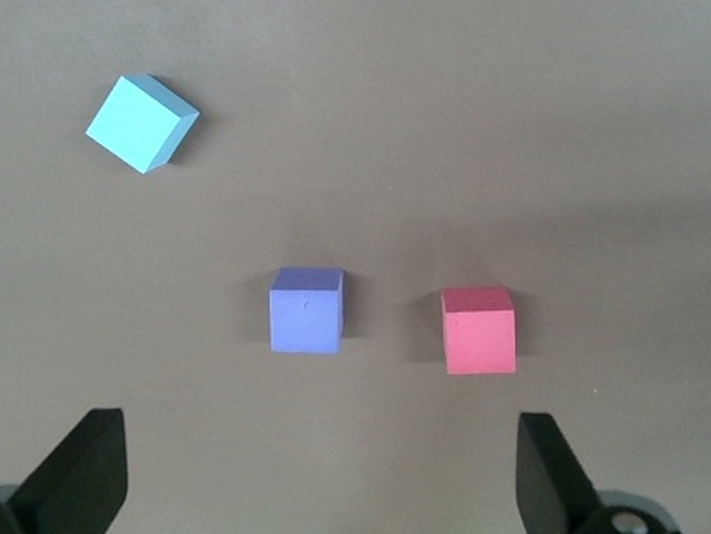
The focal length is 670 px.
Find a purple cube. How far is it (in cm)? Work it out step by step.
Position in the image: (306, 294)
Endpoints: (306, 268), (306, 352)
Span in pixels = 352 - 268 = 84 px
Actual span ≈ 7.8 cm
Depth = focal length * actual span / span in pixels = 670 * 7.8 / 84 = 62.2 cm
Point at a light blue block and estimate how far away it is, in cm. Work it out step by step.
Position in the image: (141, 122)
Endpoints: (106, 98), (178, 145)
Span in pixels = sqrt((178 - 106)^2 + (145 - 98)^2) = 86 px
Actual span ≈ 7.0 cm
Depth = focal length * actual span / span in pixels = 670 * 7.0 / 86 = 54.5 cm
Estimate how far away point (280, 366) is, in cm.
66.5
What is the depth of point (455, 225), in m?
0.626
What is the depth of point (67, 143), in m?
0.627
